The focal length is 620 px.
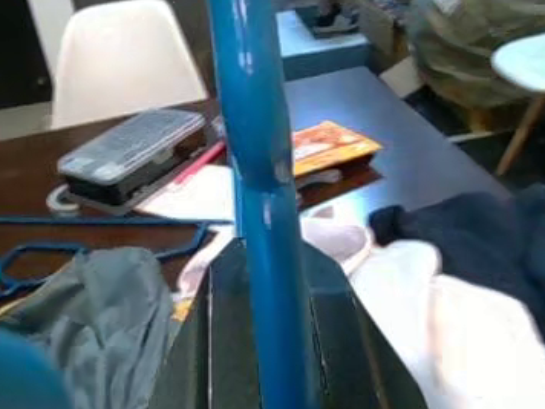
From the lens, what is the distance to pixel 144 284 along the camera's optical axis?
0.414 m

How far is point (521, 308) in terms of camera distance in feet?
1.163

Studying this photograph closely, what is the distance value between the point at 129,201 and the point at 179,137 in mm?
92

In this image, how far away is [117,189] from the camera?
60.3cm

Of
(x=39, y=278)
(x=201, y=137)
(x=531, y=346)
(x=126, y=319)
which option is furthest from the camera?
(x=201, y=137)

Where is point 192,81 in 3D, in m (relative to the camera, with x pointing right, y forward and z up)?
(-0.169, 1.283, 0.257)

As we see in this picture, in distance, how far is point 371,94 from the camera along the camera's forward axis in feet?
2.621

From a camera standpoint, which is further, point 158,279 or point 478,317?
point 158,279

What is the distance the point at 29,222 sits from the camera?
62.3 cm

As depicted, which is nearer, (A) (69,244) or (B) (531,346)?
(B) (531,346)

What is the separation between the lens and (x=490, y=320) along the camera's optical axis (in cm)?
33.2

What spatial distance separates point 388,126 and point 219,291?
2.113ft

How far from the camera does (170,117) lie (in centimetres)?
70.4

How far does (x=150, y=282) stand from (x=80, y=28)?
1.040m

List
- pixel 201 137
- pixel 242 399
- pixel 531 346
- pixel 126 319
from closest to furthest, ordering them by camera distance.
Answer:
pixel 242 399, pixel 531 346, pixel 126 319, pixel 201 137

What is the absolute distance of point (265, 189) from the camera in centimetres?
6.5

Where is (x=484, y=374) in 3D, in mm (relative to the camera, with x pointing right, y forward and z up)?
(98, 304, -78)

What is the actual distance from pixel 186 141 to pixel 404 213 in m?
0.275

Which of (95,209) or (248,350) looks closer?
(248,350)

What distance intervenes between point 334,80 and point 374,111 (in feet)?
0.437

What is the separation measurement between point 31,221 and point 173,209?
15.2 centimetres

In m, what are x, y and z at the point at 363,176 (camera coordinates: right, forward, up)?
(0.087, 0.617, 0.028)

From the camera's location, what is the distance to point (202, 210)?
1.939 ft
